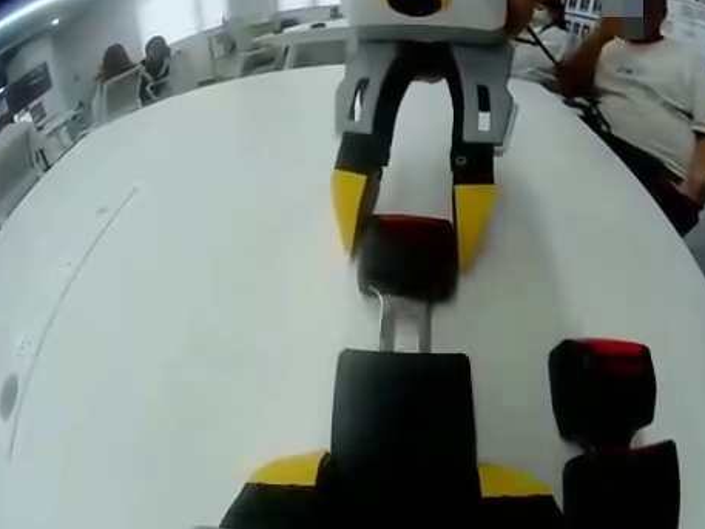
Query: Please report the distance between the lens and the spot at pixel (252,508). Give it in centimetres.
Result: About 6.6 centimeters
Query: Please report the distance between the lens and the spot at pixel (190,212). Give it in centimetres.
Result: About 25.0 centimeters
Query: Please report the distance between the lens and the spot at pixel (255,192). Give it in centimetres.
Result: About 25.9 centimeters
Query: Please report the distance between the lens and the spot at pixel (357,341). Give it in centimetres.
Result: About 15.7 centimeters
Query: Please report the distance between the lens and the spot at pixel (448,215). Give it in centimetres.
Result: About 22.3 centimeters
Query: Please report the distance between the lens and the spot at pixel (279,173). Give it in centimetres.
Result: About 27.6 centimeters
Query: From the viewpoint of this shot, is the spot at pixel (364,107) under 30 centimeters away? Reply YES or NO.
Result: YES
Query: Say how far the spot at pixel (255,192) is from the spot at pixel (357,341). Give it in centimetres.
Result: About 16.4 centimeters
